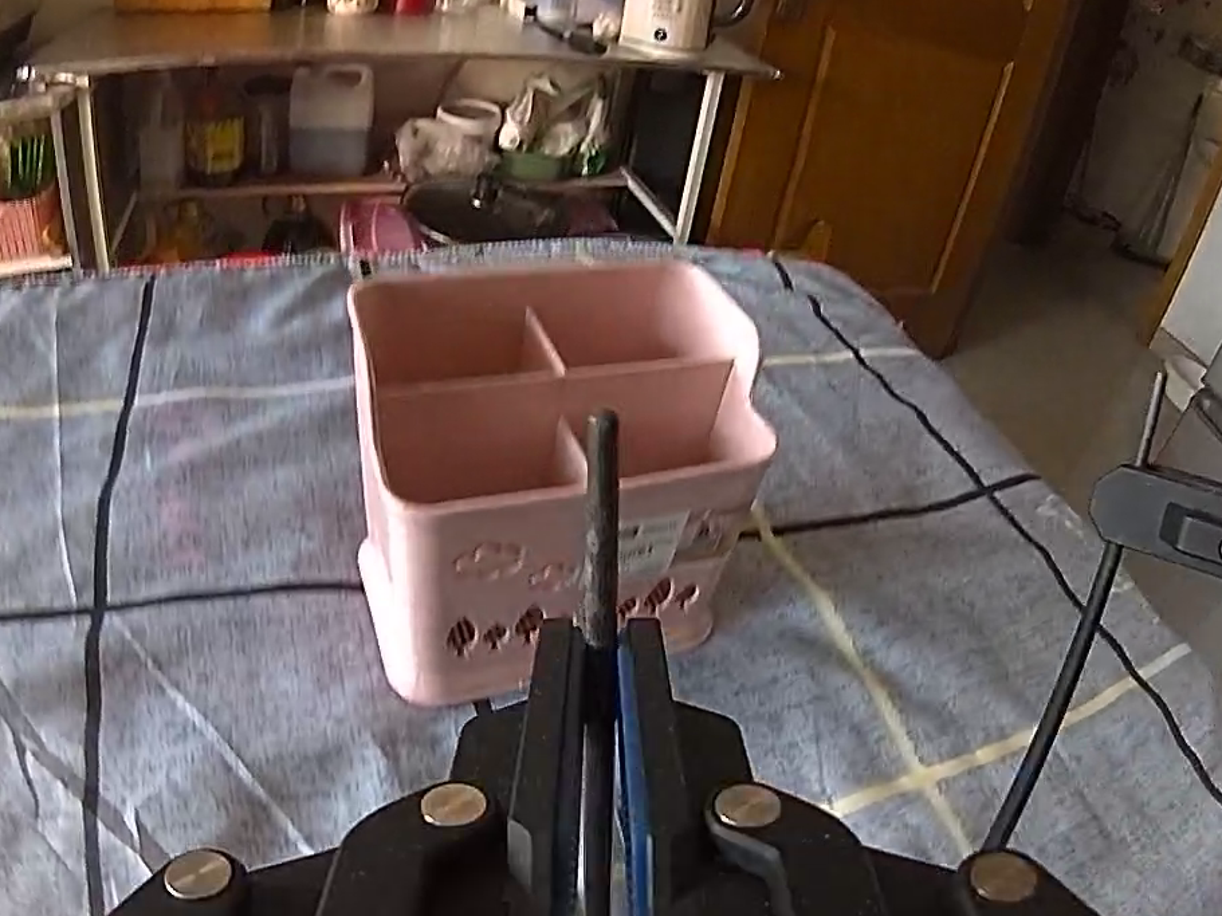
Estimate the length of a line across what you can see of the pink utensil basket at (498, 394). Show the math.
Real span ≈ 14.2 cm
Opposite edges: (366, 493), (766, 467)
Span in pixels = √((766 − 366)² + (493 − 467)²) = 401 px
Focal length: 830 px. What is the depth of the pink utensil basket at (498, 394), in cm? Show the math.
Depth = focal length × real span / span in pixels = 830 × 14.2 / 401 = 29.4 cm
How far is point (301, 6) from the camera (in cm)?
128.4
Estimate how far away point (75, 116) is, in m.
0.946
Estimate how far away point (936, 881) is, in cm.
6.9
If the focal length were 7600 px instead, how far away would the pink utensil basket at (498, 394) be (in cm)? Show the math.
Depth = focal length × real span / span in pixels = 7600 × 14.2 / 401 = 269.1 cm
